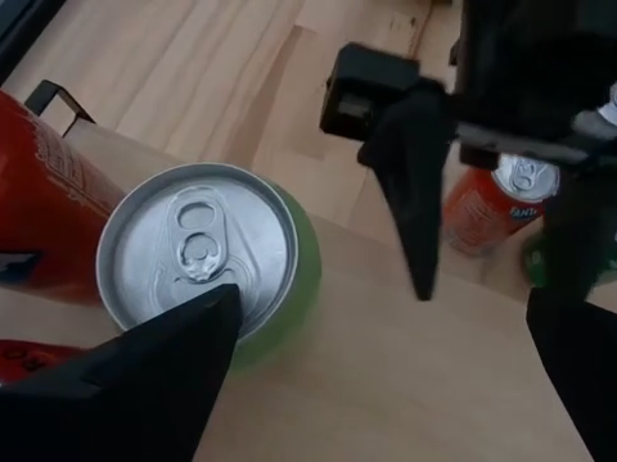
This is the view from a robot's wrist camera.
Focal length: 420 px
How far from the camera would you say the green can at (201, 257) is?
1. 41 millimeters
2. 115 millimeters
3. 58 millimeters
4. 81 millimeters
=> 2
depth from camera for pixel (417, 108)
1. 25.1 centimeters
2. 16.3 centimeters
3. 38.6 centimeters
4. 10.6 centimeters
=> 2
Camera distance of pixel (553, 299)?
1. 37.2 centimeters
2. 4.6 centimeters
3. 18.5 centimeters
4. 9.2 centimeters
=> 4
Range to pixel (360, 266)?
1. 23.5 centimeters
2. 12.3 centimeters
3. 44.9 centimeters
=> 1
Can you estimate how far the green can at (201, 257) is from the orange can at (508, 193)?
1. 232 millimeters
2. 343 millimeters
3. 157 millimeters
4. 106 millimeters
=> 1
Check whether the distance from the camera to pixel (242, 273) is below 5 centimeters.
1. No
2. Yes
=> 1
